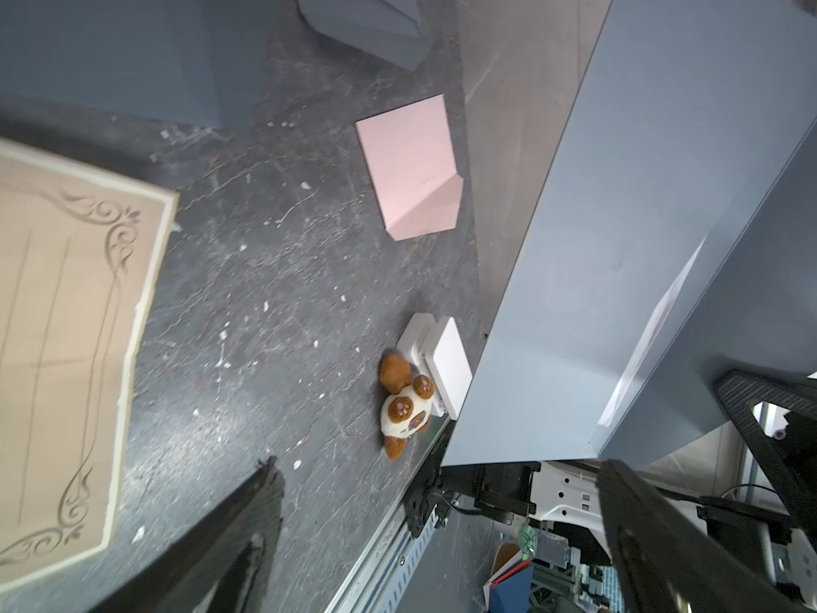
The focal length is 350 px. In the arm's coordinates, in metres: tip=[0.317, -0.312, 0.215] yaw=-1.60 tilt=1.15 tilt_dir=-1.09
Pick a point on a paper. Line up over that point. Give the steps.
Paper: at (59, 229)
Where the gripper would land: (109, 390)
Error right in the image ≈ -0.022 m
Error up in the image ≈ 0.077 m
Image right, in the arm's axes = (cos(yaw), sin(yaw)) = (cos(-1.60), sin(-1.60)) = (-0.029, -1.000)
Image up, in the arm's axes = (-sin(yaw), cos(yaw)) = (1.000, -0.029)
Move = error right × image right + error up × image up = -0.022 × (-0.029, -1.000) + 0.077 × (1.000, -0.029) = (0.078, 0.020) m
Goal = tip + move = (0.317, -0.312) + (0.078, 0.020) = (0.395, -0.292) m
Distance to move = √(0.078² + 0.020²) = 0.081 m
Lined up before moving (within 0.02 m)? 0.081 ≥ 0.02, so no
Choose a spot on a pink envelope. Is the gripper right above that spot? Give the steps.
Pink envelope: at (406, 142)
Where the gripper would land: (109, 390)
Error right in the image ≈ 0.283 m
Error up in the image ≈ 0.222 m
Image right, in the arm's axes = (cos(yaw), sin(yaw)) = (cos(-1.60), sin(-1.60)) = (-0.029, -1.000)
Image up, in the arm's axes = (-sin(yaw), cos(yaw)) = (1.000, -0.029)
Move = error right × image right + error up × image up = 0.283 × (-0.029, -1.000) + 0.222 × (1.000, -0.029) = (0.214, -0.289) m
Goal = tip + move = (0.317, -0.312) + (0.214, -0.289) = (0.531, -0.601) m
Distance to move = √(0.214² + (-0.289)²) = 0.360 m
Lined up (within 0.02 m)? 0.360 ≥ 0.02, so no
